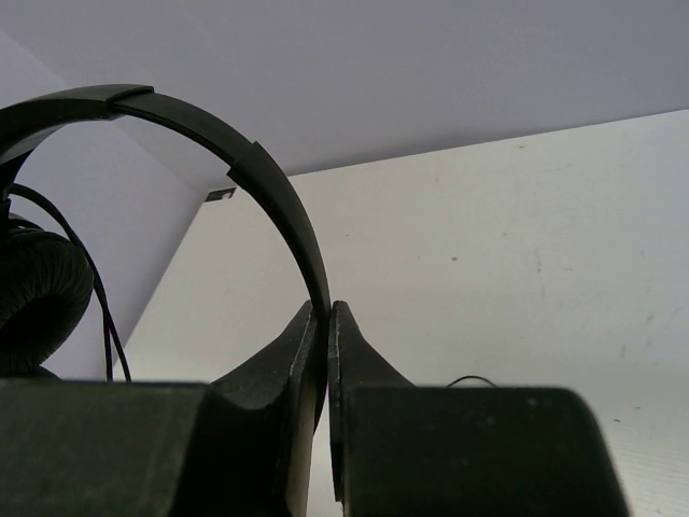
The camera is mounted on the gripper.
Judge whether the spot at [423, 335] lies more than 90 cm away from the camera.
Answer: no
